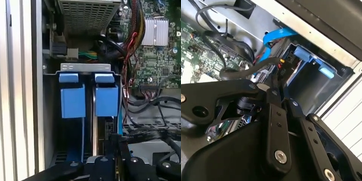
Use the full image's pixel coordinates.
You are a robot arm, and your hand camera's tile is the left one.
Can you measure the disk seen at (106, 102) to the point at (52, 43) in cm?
around 7.5 cm
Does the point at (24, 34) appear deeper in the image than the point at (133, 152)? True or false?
true
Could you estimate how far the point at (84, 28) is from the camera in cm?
around 24.3 cm
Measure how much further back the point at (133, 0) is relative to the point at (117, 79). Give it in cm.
around 5.5 cm
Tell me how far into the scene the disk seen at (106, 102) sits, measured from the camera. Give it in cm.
around 16.9 cm
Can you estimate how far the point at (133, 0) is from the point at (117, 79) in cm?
around 11.8 cm
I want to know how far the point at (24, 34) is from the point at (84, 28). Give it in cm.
around 12.0 cm
